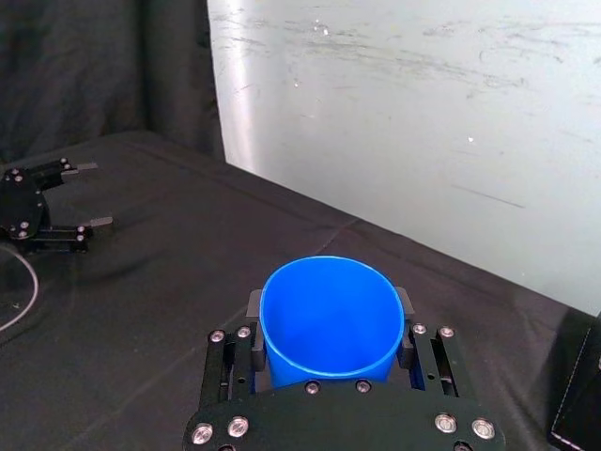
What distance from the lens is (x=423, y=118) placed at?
652 mm

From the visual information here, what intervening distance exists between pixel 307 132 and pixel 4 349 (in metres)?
0.686

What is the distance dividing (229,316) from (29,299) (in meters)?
0.214

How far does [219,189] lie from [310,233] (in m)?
0.184

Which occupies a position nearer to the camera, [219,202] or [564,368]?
[564,368]

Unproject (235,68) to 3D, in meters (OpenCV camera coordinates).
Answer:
(-0.174, -0.413, 0.930)

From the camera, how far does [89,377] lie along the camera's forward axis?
305 millimetres

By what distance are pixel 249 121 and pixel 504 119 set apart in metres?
0.634

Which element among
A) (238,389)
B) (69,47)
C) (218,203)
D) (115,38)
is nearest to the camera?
(238,389)

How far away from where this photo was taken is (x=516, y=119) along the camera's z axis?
1.809 ft

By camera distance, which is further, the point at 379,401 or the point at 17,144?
the point at 17,144

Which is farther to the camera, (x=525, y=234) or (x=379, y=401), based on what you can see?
(x=525, y=234)

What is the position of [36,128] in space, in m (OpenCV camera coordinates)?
(-0.494, -0.190, 0.675)

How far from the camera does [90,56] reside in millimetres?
688

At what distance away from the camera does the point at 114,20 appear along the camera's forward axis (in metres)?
0.691

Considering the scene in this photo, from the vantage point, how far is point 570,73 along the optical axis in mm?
485

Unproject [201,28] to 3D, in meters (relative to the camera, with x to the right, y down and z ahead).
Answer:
(-0.220, -0.435, 0.788)

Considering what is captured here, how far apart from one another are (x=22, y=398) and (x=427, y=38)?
2.226 ft

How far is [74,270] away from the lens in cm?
41.8

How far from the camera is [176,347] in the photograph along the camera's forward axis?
0.329 metres

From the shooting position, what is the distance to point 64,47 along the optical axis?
0.654 meters

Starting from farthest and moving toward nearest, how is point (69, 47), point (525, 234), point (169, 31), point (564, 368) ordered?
point (169, 31) > point (69, 47) > point (525, 234) > point (564, 368)

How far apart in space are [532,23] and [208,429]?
60.6 cm
